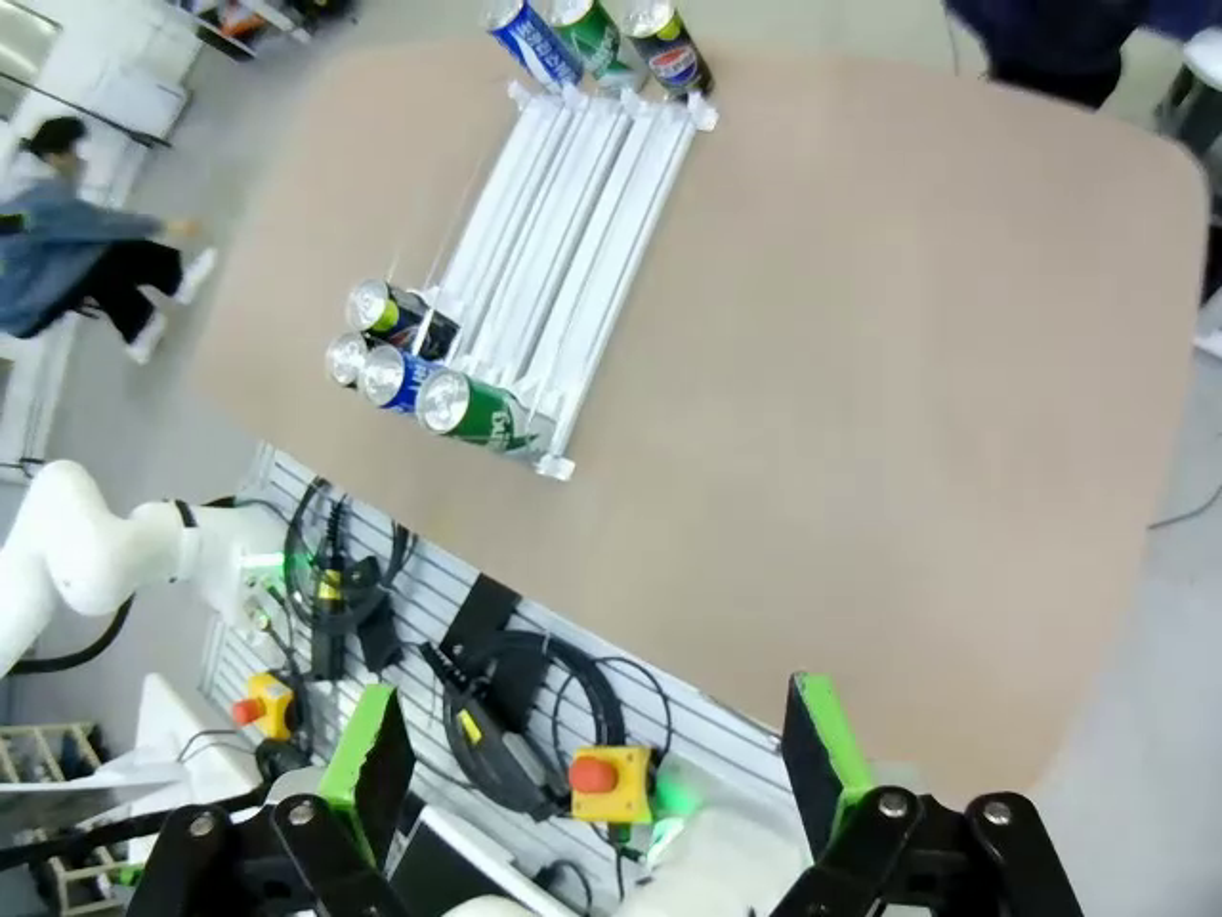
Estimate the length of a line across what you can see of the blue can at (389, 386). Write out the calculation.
Physical span ≈ 4.8 cm
Endpoints: (380, 405), (406, 352)
Span in the image = √((406 - 380)² + (405 - 352)²) = 59 px
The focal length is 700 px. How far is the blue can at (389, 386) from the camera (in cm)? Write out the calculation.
Depth = focal length · physical span / span in the image = 700 · 4.8 / 59 = 56.9 cm
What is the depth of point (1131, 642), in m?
1.07
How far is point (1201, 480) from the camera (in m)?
1.04
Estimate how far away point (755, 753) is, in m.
0.66
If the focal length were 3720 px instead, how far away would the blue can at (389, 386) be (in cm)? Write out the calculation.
Depth = focal length · physical span / span in the image = 3720 · 4.8 / 59 = 302.6 cm
